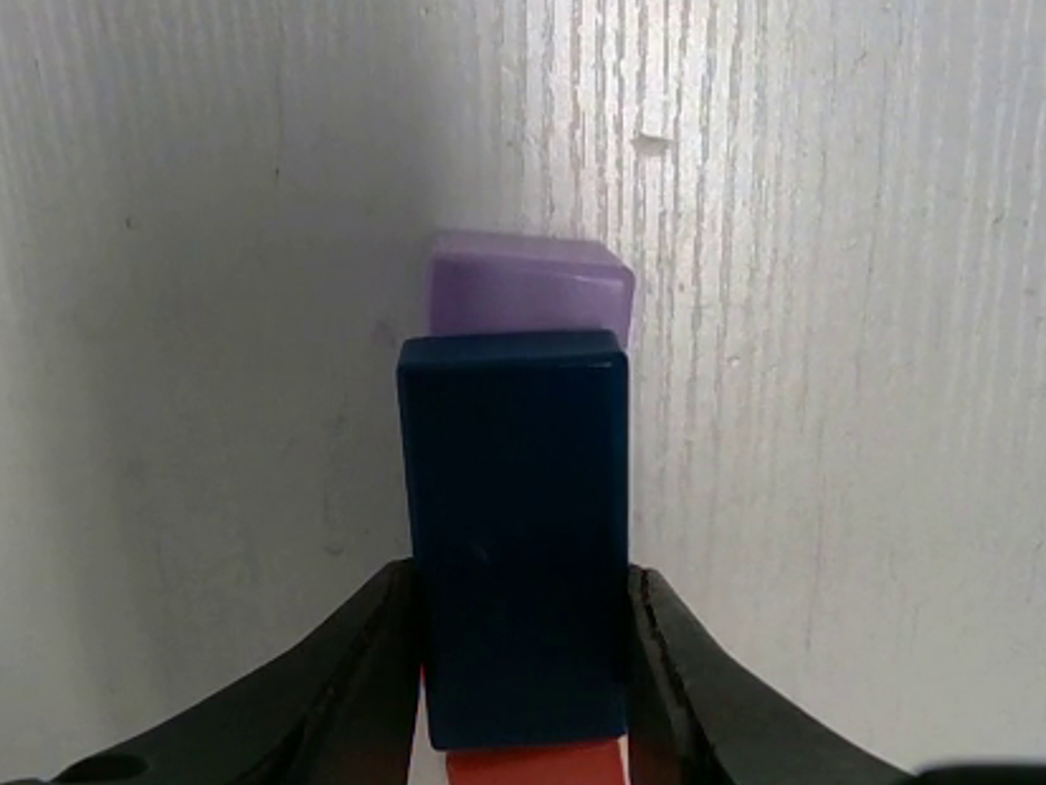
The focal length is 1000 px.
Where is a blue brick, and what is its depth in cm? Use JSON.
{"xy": [512, 424], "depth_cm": 13.0}
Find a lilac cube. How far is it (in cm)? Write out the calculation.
Pixel: (492, 284)
Opposite edges: (428, 282), (630, 293)
Apparent size = √((630 − 428)² + (293 − 282)²) = 202 px
Actual size ≈ 2.9 cm
Depth = focal length × actual size ÷ apparent size = 1000 × 2.9 ÷ 202 = 14.4 cm
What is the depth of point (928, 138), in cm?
16.7
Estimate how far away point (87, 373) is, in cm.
16.6
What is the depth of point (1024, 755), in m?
0.213
